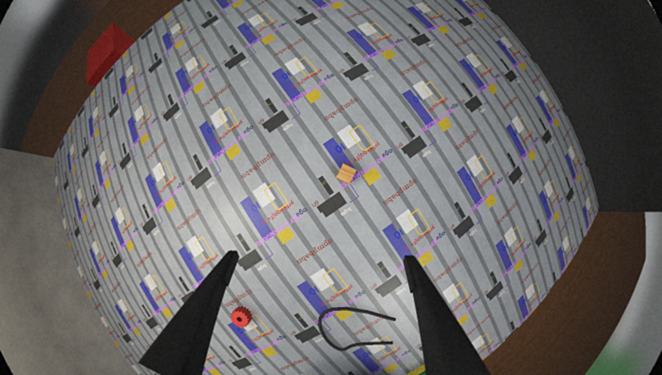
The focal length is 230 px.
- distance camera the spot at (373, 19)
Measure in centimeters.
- ~36.8 centimeters.
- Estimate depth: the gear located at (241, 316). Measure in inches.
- ~12.6 inches.
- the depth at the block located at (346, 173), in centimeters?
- ~32.9 centimeters.
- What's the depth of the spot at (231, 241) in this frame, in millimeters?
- ~347 millimeters.
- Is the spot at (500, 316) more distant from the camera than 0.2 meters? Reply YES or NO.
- YES.
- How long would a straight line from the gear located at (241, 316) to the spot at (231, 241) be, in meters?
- ~0.129 meters.
